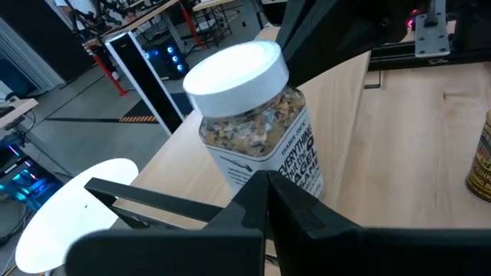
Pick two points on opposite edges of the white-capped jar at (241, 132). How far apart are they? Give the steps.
Physical span ≈ 5.4 cm
Opposite edges: (205, 145), (306, 110)
Span in the image = √((306 − 205)² + (145 − 110)²) = 107 px
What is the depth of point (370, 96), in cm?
45.4
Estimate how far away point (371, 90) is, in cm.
46.4
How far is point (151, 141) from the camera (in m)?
2.371
